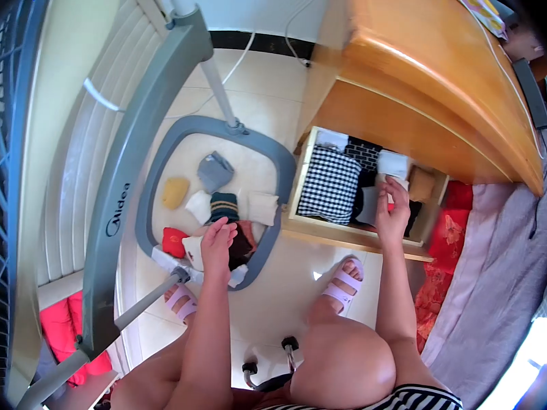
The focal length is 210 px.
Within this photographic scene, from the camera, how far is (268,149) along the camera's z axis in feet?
1.822

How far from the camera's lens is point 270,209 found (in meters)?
0.544

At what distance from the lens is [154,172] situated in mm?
540

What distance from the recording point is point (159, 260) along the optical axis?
0.540 m

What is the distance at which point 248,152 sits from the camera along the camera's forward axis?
0.582m

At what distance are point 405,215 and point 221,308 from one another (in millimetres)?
377

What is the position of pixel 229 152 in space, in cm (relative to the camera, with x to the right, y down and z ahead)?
(-12.5, -15.1, 58.9)

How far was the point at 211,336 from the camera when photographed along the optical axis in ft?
0.956

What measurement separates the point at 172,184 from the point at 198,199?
3.46 inches

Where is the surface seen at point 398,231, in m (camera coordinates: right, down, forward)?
(0.237, 0.050, 0.344)

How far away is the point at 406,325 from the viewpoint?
277mm

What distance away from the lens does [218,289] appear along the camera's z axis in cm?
34.5

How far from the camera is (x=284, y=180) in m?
0.562

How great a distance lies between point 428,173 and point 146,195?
0.817m

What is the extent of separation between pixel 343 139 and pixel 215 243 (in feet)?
1.156

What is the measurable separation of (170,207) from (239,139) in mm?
268

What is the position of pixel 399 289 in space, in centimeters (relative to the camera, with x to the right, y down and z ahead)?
(23.7, 15.6, 31.9)
